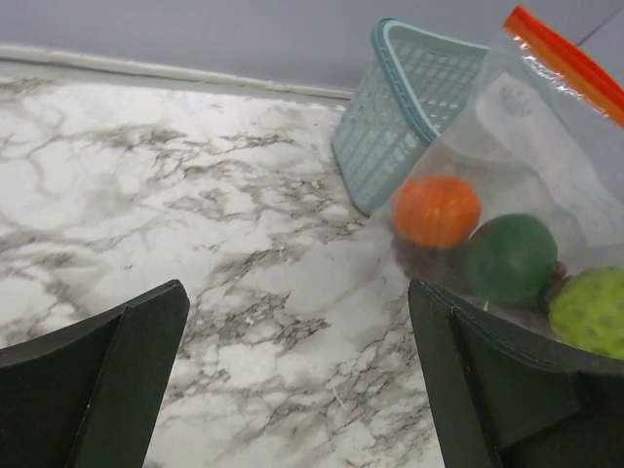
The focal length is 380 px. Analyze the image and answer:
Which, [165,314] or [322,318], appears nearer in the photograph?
[165,314]

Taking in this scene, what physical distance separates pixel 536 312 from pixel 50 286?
40.7cm

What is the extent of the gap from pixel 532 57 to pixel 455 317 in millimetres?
181

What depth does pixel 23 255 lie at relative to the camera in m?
0.328

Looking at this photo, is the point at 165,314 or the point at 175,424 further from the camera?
the point at 175,424

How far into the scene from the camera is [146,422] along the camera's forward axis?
0.112 metres

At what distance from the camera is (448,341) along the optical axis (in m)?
0.108

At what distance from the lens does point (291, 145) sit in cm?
51.6

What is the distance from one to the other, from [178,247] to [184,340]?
95 millimetres

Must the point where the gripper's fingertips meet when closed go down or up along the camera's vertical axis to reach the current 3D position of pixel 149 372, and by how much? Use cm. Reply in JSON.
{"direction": "down", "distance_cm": 2.1}

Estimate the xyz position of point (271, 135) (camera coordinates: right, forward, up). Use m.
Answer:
(-0.059, 0.511, 0.139)

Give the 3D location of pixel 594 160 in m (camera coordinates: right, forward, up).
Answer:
(0.162, 0.219, 0.046)

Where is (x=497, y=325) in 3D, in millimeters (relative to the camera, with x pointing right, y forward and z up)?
(46, 95, -21)

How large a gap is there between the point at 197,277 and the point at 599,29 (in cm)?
80.0

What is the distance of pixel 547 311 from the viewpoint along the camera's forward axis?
294 millimetres

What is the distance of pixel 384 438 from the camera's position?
393 millimetres

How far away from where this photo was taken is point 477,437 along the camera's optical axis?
0.089 m

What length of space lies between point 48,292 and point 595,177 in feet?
1.365

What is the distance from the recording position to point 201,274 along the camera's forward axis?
1.271 ft

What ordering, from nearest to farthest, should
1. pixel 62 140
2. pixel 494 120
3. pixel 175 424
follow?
1. pixel 494 120
2. pixel 175 424
3. pixel 62 140

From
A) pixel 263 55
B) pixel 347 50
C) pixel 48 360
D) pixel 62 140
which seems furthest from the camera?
pixel 347 50

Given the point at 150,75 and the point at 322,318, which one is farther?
the point at 150,75

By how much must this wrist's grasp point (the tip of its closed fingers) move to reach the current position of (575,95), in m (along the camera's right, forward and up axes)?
(0.147, 0.054, 0.096)

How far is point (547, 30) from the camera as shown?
19.9 centimetres

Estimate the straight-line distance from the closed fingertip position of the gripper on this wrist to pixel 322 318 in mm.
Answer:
282

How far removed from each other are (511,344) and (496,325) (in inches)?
0.55

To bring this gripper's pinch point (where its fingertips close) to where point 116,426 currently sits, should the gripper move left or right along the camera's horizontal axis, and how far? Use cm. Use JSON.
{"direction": "left", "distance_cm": 4.3}
